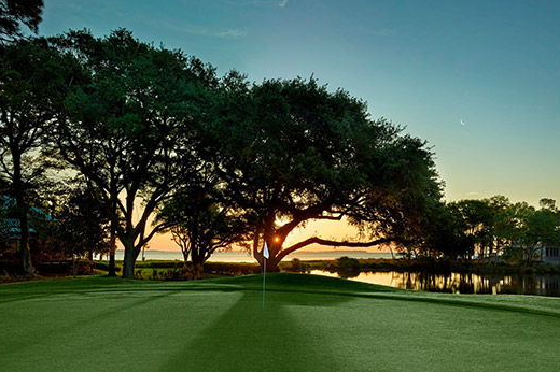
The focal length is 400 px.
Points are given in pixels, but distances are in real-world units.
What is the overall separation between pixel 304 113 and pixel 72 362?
60.7ft

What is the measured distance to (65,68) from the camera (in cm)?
2174

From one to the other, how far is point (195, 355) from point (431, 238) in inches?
965

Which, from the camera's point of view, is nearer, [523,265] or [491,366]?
[491,366]

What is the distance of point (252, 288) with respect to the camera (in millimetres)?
12313

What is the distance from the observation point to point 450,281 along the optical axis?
43.3m

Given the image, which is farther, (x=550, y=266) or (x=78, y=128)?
(x=550, y=266)

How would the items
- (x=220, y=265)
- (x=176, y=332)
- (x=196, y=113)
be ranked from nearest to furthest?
(x=176, y=332) → (x=196, y=113) → (x=220, y=265)

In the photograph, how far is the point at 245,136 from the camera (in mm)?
20422

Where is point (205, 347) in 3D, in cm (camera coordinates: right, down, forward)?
(-97, 208, 518)

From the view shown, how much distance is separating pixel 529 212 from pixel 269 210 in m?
66.4

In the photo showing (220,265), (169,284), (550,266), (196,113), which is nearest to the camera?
(169,284)

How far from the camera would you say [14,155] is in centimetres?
2725

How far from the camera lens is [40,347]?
5138 mm

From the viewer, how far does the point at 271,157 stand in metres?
20.7

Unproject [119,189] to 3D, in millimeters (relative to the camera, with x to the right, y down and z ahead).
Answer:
(-10236, 229, 25116)

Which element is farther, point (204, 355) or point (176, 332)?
point (176, 332)

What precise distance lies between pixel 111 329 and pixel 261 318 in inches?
98.8

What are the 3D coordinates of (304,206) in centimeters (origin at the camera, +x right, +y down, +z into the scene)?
(146, 128, 2505)

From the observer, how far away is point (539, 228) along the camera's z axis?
64.8 m

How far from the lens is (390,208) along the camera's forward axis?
23165mm

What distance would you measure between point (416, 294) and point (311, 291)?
301 centimetres

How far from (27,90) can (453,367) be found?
75.6 feet
